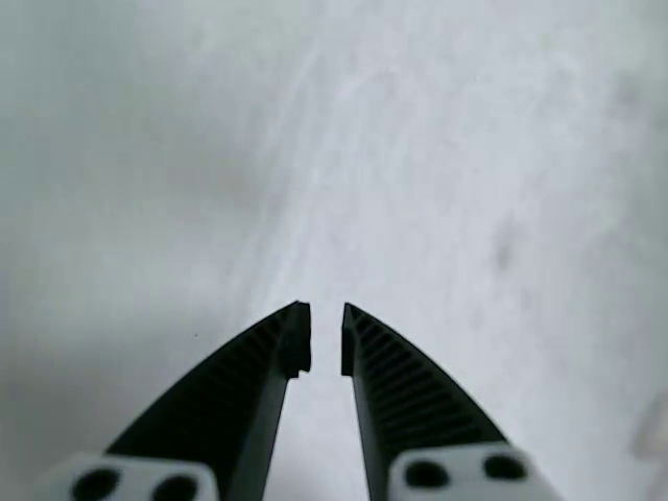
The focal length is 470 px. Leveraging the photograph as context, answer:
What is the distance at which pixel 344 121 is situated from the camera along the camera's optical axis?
6.75 inches

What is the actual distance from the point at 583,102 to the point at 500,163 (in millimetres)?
35

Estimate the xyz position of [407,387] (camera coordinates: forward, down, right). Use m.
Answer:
(0.098, 0.029, 0.015)

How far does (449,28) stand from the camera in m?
0.17

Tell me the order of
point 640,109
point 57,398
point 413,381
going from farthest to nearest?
point 57,398 → point 640,109 → point 413,381

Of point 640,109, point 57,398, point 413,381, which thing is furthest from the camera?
point 57,398

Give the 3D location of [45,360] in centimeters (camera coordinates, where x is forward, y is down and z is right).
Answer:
(18.6, 4.4, -11.4)

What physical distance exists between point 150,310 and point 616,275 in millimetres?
175

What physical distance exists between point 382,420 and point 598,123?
138 millimetres

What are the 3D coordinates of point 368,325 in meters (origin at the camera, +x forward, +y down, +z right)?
(0.122, 0.019, 0.009)

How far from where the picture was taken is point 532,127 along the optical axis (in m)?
0.17

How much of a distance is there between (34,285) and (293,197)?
0.349ft

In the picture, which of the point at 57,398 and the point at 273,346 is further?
the point at 57,398

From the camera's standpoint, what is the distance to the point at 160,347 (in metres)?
0.18

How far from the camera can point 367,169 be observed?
173mm

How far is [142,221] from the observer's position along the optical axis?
0.586ft

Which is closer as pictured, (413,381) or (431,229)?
(413,381)

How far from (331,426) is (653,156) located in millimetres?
154

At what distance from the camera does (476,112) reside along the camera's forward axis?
169mm

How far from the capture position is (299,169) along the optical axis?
174 mm

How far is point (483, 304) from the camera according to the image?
0.18m

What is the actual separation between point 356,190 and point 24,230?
5.03 inches
